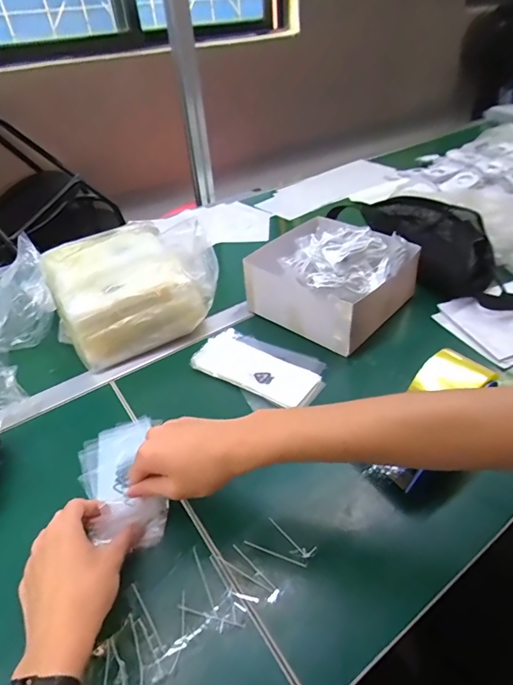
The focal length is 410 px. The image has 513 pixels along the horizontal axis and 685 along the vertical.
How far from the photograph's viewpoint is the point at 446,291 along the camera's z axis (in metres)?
0.683

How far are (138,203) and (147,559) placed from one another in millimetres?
1944

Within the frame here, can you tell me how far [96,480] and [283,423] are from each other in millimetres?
249

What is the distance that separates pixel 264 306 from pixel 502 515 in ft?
1.369

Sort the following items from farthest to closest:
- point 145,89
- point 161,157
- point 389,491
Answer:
1. point 161,157
2. point 145,89
3. point 389,491

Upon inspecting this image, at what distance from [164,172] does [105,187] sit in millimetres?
328

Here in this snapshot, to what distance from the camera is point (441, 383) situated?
1.437 ft

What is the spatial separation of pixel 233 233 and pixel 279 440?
689 millimetres

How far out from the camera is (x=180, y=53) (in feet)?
2.896

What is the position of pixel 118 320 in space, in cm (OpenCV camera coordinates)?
(-19.1, -3.0, 58.0)

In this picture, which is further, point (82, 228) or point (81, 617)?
point (82, 228)

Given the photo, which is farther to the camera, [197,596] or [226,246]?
[226,246]

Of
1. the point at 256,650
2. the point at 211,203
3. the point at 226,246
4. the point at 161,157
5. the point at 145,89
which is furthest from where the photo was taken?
the point at 161,157

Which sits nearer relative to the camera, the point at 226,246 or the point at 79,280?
the point at 79,280

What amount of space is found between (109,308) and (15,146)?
1293mm

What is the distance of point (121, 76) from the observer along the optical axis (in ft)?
5.060

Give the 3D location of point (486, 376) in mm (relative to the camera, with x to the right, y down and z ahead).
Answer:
(240, 36, 427)

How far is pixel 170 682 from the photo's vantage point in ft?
1.074

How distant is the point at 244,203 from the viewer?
3.557 feet

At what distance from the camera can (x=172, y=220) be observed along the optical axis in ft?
3.312

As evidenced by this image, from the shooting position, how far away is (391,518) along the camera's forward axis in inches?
16.86

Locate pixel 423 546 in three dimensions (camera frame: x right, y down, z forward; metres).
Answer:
(0.168, 0.205, 0.410)

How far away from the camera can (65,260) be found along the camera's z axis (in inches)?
25.27
